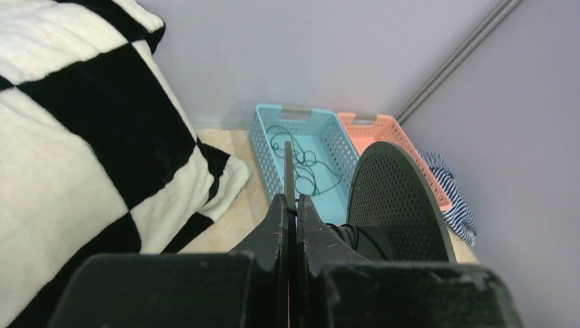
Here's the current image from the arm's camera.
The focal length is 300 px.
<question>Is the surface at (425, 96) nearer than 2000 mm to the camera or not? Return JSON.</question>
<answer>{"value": true}</answer>
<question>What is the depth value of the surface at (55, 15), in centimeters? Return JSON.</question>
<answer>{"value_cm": 32.7}</answer>
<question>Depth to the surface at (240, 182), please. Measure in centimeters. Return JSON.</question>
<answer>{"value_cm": 56.1}</answer>
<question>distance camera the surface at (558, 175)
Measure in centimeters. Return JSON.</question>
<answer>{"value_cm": 66.0}</answer>
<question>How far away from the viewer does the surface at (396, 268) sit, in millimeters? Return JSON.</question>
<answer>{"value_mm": 33}</answer>
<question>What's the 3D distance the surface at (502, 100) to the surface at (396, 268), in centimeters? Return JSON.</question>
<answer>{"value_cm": 89.0}</answer>
